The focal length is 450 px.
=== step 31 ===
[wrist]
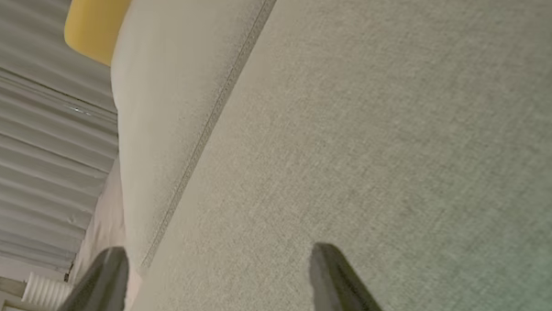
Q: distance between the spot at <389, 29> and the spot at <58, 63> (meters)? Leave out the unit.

3.641

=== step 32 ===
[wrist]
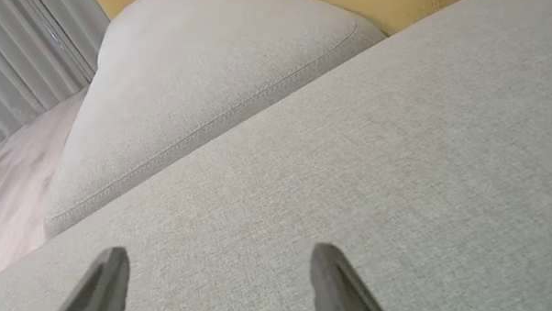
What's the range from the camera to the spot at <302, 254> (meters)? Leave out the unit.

0.232

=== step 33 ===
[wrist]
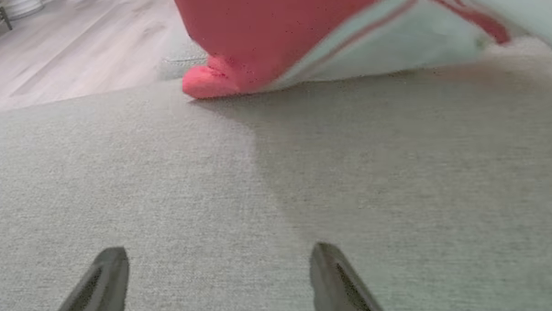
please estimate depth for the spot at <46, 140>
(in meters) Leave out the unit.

0.319

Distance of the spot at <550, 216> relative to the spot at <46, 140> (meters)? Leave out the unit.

0.305

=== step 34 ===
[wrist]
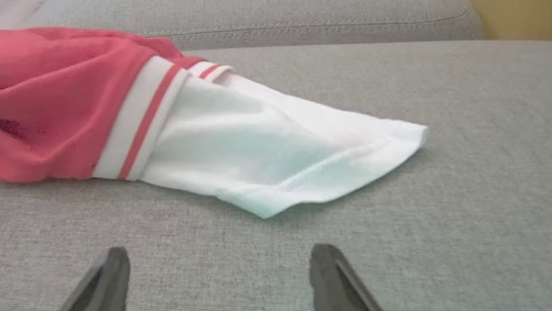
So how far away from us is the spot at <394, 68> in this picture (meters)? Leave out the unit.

0.304

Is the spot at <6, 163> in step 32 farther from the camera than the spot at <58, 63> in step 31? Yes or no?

No.

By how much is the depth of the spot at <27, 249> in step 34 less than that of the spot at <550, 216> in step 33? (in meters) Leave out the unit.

0.024

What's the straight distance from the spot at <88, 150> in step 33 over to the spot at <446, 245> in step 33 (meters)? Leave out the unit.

0.220

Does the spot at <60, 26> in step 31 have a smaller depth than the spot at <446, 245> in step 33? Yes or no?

No.

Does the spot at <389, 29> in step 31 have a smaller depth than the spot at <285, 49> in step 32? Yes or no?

Yes.

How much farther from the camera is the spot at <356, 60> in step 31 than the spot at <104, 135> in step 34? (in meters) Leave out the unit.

0.056

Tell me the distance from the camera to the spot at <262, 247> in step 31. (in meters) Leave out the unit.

0.235

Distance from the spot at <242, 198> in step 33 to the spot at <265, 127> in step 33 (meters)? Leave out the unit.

0.065

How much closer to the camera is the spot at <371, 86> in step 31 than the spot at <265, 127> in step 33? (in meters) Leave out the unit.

0.051

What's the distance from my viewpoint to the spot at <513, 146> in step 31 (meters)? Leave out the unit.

0.149

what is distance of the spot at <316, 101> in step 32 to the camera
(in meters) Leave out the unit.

0.388

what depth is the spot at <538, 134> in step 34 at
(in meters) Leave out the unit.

0.234

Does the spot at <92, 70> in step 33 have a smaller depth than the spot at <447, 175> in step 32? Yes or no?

No.

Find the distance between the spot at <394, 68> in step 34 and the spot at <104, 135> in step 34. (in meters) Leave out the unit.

0.193

